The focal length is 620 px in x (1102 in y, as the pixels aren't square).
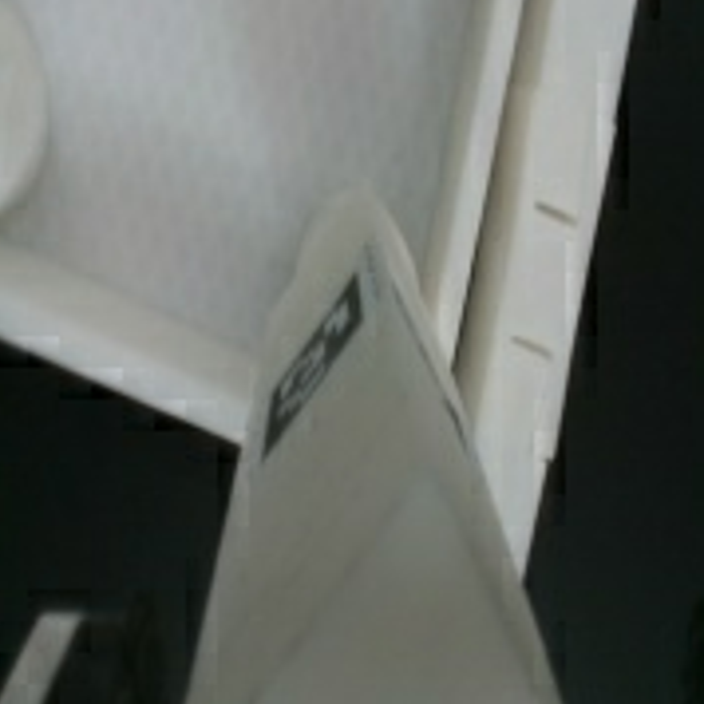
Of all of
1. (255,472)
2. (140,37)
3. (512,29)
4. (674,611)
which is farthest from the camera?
(674,611)

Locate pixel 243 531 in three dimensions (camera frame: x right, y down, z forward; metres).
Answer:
(-0.014, 0.014, 0.084)

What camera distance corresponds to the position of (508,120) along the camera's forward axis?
15.7 centimetres

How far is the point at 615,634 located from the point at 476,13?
0.411 feet

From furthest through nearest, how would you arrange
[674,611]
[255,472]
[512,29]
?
1. [674,611]
2. [512,29]
3. [255,472]

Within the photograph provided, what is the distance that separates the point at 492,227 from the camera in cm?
16.1

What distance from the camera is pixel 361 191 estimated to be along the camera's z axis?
0.169 metres

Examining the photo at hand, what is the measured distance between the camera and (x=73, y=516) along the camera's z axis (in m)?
0.193

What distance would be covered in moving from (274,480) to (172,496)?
0.117m

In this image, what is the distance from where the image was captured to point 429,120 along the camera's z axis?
0.177 meters

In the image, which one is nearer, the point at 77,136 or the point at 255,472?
the point at 255,472

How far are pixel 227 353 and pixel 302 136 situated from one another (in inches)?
1.61

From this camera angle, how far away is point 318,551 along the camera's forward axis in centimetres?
6.2

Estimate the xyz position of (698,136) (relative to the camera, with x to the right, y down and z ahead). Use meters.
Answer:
(0.104, -0.036, 0.183)

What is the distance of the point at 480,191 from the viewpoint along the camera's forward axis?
153 mm

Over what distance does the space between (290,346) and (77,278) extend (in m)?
0.084

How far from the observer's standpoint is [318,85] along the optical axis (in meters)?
0.175

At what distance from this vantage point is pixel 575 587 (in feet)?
0.668

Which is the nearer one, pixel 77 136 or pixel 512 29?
pixel 512 29

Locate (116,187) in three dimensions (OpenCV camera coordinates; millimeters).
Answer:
(-65, -26, 177)

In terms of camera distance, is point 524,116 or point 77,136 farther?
point 77,136

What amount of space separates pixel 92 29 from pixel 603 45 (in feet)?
0.433
